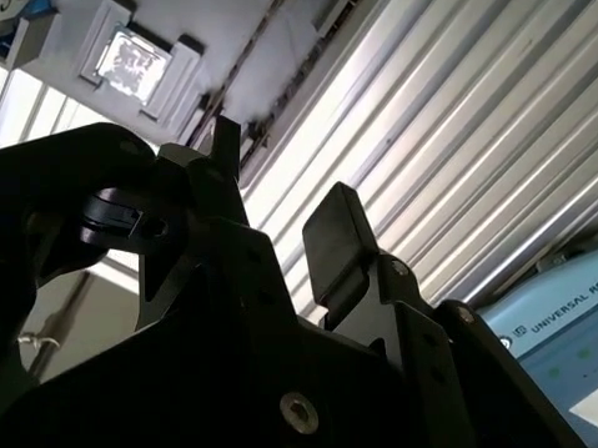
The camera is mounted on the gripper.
the surface at (377,38) camera depth (millimetres) = 304
line length the surface at (38,132) to the surface at (377,38) (millimetres) = 237
spatial distance the surface at (423,373) to the surface at (360,54) (millimetres) = 261
nearest pick (the surface at (552,100), the surface at (423,373)) = surface at (423,373)
the surface at (385,167) to the surface at (552,100) dist (millimetres) = 115
the surface at (38,132) observed depth (millimetres) = 326
which nearer the surface at (360,54) vs the surface at (576,256) = surface at (360,54)
